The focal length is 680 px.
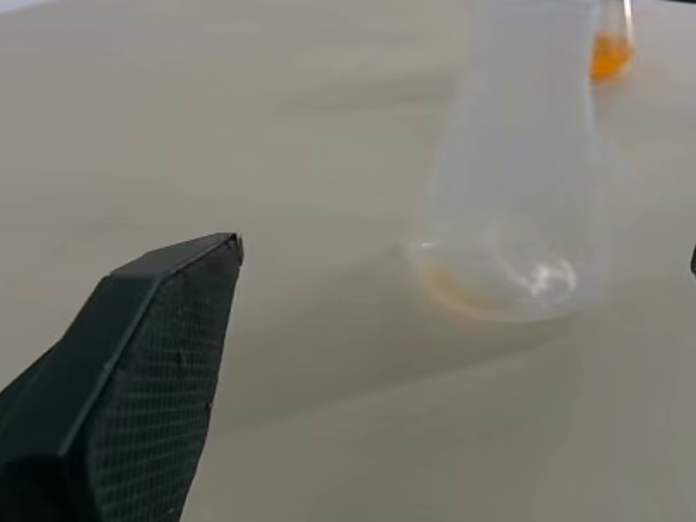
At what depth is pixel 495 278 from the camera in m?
0.265

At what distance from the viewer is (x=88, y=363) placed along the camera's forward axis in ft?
0.219

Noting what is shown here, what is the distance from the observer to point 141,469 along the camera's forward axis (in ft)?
0.231

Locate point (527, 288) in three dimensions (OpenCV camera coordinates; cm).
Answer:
(7.2, 1.1, 26.7)

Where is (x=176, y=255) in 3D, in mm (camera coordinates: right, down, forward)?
(-21, -1, 86)

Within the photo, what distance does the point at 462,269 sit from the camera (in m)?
0.272

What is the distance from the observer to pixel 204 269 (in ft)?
0.289

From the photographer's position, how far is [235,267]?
0.101m

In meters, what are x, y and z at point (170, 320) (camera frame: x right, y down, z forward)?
(-0.019, 0.006, 0.077)

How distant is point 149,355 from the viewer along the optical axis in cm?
7.2

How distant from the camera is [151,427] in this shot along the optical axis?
73mm

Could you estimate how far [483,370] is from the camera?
0.821ft
